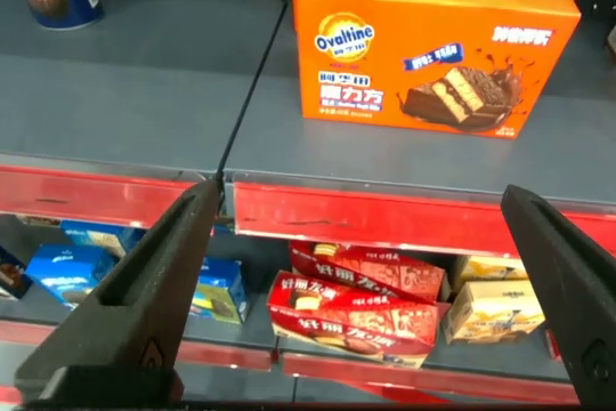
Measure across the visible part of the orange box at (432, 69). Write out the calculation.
True size ≈ 16.7 cm
Endpoints: (300, 69), (551, 69)
Size in the image = 551 - 300 = 251 px
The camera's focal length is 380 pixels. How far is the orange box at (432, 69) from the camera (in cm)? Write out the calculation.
Depth = focal length · true size / size in the image = 380 · 16.7 / 251 = 25.3 cm
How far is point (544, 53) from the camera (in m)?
0.23
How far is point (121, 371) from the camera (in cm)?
6.2
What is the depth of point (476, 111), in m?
0.27
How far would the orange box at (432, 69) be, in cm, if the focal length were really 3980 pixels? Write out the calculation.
Depth = focal length · true size / size in the image = 3980 · 16.7 / 251 = 264.8 cm
